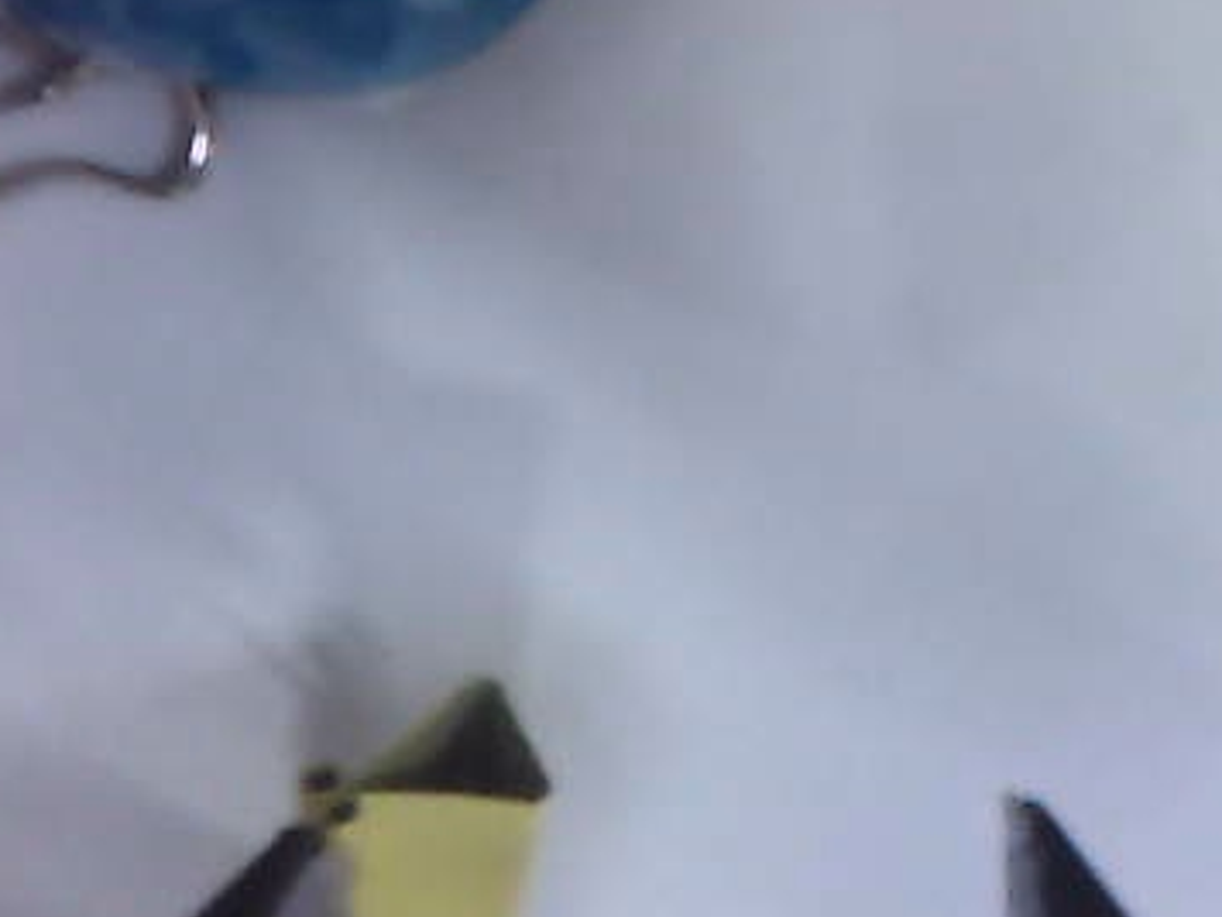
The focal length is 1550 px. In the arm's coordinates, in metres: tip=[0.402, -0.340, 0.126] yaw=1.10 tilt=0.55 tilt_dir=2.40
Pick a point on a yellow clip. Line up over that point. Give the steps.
Yellow clip: pixel (437, 867)
Spot straight below the gripper: (638, 686)
Error right in the image ≈ -0.015 m
Error up in the image ≈ -0.006 m
Image right, in the arm's axes = (cos(yaw), sin(yaw)) = (cos(1.10), sin(1.10)) = (0.454, 0.891)
Image up, in the arm's axes = (-sin(yaw), cos(yaw)) = (-0.891, 0.454)
Move = error right * image right + error up * image up = -0.015 * (0.454, 0.891) + (-0.006) * (-0.891, 0.454) = (-0.001, -0.016) m
New position = tip + move = (0.402, -0.340) + (-0.001, -0.016) = (0.401, -0.356) m
Distance to move = sqrt((-0.001)^2 + (-0.016)^2) = 0.016 m
Already lined up (within 0.02 m)? 0.016 < 0.02, so yes
